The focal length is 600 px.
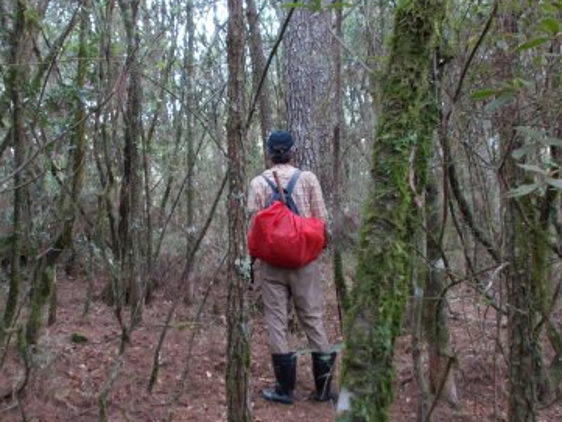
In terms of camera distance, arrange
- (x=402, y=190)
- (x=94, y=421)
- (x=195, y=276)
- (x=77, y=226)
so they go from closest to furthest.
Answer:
(x=402, y=190)
(x=94, y=421)
(x=77, y=226)
(x=195, y=276)

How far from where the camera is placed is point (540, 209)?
2929mm

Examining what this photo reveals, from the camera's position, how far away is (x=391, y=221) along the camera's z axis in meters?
1.84

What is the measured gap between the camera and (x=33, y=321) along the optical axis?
4.35m

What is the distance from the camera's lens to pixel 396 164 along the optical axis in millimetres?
1857

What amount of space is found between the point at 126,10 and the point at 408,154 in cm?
398

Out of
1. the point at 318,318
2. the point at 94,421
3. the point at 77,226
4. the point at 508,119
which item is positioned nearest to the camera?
the point at 508,119

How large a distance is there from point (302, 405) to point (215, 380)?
831mm

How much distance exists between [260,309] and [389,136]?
5049 millimetres

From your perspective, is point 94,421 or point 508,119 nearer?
point 508,119

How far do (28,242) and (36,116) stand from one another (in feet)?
3.87

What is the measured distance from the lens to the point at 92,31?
5.66 m

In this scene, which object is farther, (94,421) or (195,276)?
(195,276)

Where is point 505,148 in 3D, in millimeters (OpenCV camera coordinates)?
(1144, -318, 3100)

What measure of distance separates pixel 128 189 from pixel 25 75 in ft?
6.46

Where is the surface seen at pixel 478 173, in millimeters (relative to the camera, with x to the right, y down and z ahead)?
(1353, -257, 4154)

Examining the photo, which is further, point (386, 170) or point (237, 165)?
point (237, 165)

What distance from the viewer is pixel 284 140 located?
4.66 meters

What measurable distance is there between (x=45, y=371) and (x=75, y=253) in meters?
2.92

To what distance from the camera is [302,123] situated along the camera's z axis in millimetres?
7260

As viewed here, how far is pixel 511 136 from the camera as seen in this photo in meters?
2.94

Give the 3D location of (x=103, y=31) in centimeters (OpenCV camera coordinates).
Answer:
(-132, -133, 442)

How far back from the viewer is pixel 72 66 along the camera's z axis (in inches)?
241
